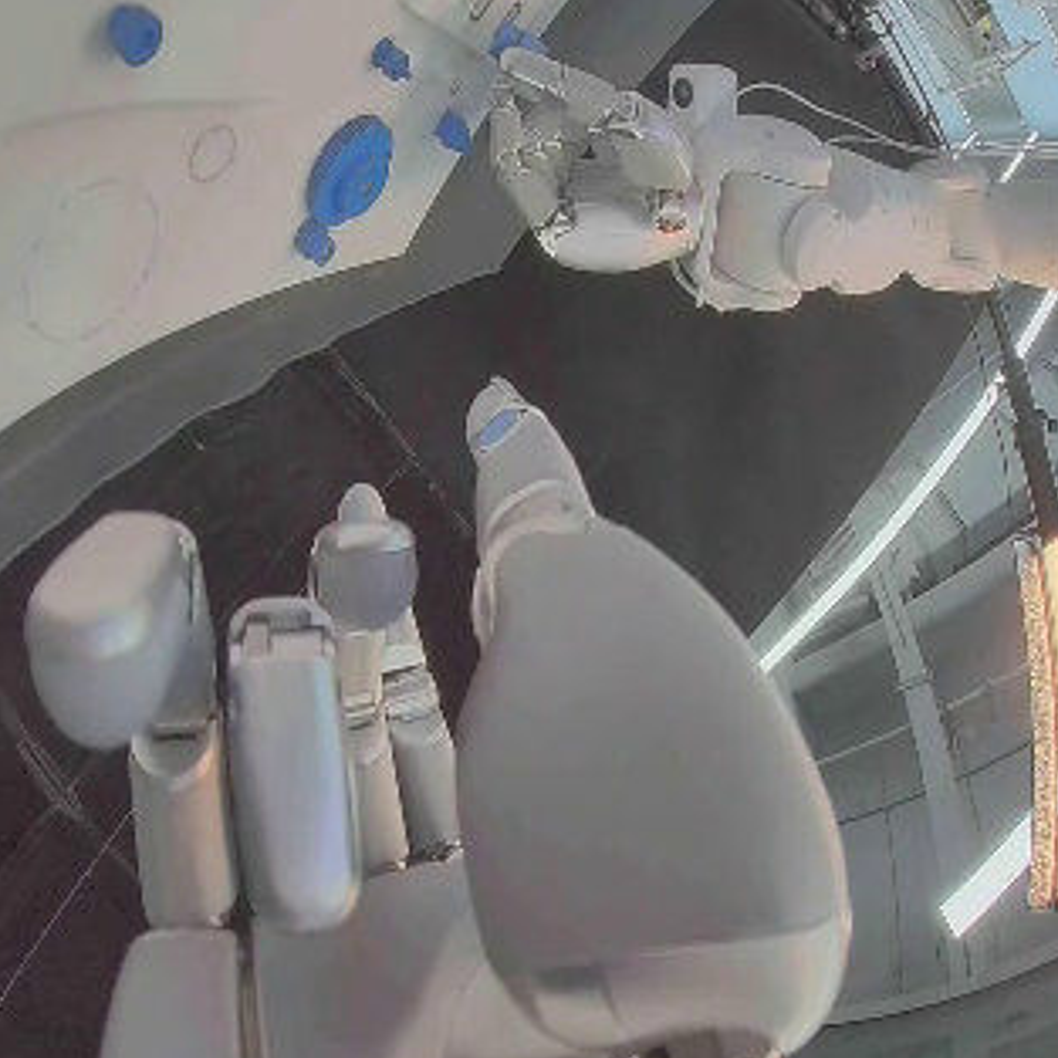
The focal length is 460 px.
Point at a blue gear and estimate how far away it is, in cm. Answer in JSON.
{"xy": [353, 167], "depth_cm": 20.7}
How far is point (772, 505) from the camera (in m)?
0.999
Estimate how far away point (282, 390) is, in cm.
72.6
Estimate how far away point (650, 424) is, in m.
0.897
